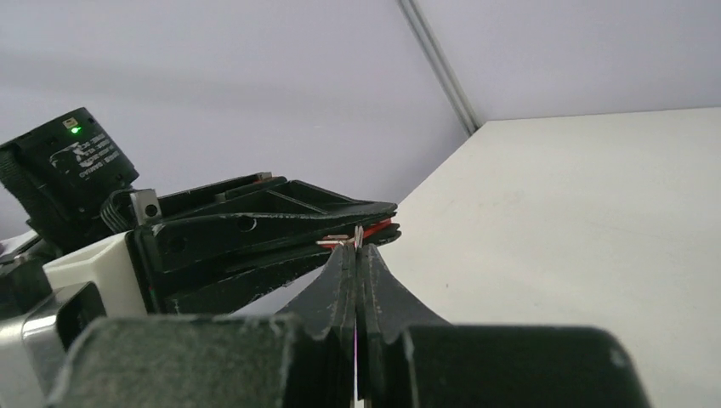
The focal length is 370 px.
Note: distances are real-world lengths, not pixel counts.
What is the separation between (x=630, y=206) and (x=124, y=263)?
550 mm

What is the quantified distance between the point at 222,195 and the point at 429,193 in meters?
0.628

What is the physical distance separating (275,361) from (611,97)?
767 millimetres

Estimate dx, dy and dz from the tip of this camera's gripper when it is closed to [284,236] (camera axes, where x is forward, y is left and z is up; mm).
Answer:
(46, 35, 0)

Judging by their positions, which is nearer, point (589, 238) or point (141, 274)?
point (141, 274)

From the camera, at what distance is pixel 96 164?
0.740ft

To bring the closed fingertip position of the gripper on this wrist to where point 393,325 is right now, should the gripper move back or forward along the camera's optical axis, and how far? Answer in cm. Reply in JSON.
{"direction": "back", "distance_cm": 8.0}

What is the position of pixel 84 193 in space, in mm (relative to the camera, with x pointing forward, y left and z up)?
(222, 162, 6)

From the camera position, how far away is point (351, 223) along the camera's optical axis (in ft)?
0.666

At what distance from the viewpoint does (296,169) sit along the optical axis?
2.531ft

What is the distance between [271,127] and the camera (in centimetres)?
73.7

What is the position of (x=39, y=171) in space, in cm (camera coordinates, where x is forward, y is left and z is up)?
(21.2, 18.0, 1.8)

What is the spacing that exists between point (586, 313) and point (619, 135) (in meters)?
0.343

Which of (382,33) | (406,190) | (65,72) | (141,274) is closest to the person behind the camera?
(141,274)

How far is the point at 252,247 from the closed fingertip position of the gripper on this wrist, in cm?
6.5

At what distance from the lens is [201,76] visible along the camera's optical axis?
673mm

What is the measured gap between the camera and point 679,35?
0.494 meters

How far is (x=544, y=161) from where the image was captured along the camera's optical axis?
2.096ft

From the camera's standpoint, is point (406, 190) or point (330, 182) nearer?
point (330, 182)

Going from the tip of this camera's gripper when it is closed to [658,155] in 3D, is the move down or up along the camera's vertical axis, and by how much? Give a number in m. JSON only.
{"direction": "up", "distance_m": 0.085}

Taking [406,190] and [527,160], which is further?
[406,190]

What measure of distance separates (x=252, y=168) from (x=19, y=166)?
52.8cm

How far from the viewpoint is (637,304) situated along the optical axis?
0.370 m

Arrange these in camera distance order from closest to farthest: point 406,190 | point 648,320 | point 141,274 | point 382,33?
point 141,274, point 648,320, point 382,33, point 406,190

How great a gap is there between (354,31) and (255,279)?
0.702 m

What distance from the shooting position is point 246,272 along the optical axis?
0.191 meters

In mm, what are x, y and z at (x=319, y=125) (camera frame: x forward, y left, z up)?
(773, 72, 165)
